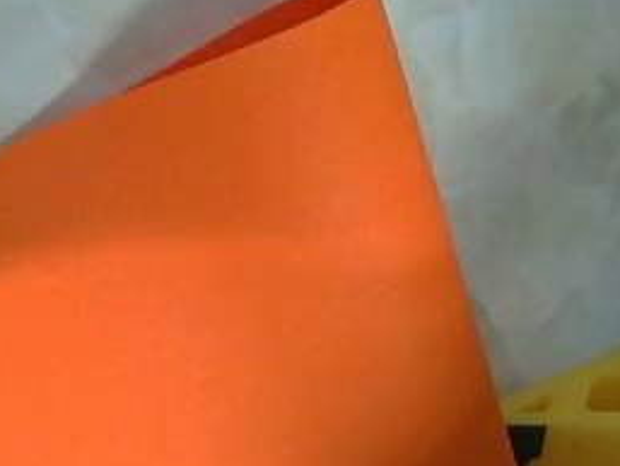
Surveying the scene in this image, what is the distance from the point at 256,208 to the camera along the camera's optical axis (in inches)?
5.65

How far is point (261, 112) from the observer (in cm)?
14.0

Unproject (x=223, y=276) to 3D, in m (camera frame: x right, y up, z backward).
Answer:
(-0.013, -0.007, -0.144)

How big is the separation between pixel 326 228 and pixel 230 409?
3.2 centimetres

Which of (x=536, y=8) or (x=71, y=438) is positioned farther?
(x=536, y=8)

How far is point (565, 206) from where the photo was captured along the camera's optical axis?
8.12 inches

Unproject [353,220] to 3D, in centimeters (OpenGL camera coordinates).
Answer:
(0.6, 0.2, -15.1)

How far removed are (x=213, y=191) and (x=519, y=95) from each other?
0.255 feet

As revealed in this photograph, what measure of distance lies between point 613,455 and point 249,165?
9.1cm

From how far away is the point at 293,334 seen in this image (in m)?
0.151

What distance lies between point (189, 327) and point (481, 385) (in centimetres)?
5.7

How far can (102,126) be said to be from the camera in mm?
133

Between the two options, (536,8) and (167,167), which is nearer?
(167,167)

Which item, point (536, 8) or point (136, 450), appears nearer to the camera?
point (136, 450)

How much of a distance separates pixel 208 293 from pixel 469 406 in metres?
0.056

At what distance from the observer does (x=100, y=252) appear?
0.134 m

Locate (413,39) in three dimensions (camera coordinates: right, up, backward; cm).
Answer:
(1.7, 3.3, -17.3)

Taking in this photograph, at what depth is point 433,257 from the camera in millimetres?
160

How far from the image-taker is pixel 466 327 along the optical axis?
6.61 inches

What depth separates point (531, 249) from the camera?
0.202 m

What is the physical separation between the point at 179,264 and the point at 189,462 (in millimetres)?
32
